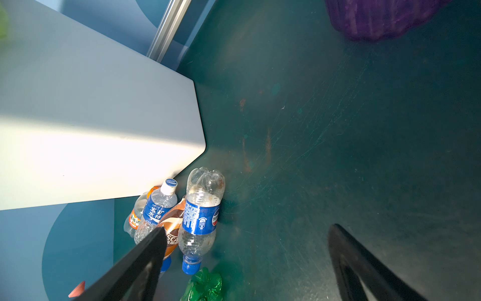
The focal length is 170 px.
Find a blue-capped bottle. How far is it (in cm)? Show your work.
Location: (206, 183)
Edges: (182, 218), (216, 224)
Size in the image = sqrt((216 - 182)^2 + (224 - 218)^2) = 35 px
True size: about 5.4 cm
Distance from the camera = focal length * true size / size in the image = 170 * 5.4 / 35 = 26.2 cm
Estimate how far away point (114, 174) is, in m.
0.311
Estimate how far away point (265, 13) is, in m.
0.295
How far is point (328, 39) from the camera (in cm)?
21.3
